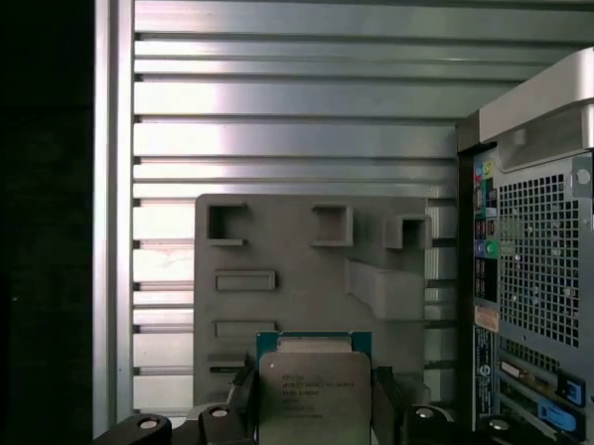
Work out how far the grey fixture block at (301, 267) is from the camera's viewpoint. Roughly 37.1 cm
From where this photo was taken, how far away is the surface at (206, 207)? Roughly 32.8 cm
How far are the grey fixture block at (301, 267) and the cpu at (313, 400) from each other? Roughly 22.4 cm
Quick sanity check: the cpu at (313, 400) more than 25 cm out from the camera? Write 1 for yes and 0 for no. 0
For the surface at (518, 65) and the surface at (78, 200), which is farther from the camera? The surface at (78, 200)
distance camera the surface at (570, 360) Roughly 24.8 cm
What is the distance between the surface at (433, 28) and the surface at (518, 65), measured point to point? Roughly 9.3 cm
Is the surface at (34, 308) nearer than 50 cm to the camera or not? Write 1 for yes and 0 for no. 0
